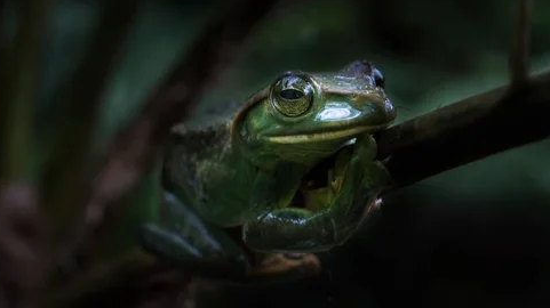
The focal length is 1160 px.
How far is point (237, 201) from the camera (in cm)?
26.3
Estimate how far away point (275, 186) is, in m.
0.245
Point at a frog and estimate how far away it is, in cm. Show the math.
Location: (275, 177)
Endpoints: (158, 257), (387, 97)
Size in pixels = √((387 − 158)² + (257 − 97)²) = 279 px
Real size ≈ 5.8 cm
Distance from the camera = focal length × real size / size in pixels = 1160 × 5.8 / 279 = 24.1 cm
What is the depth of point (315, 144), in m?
0.228
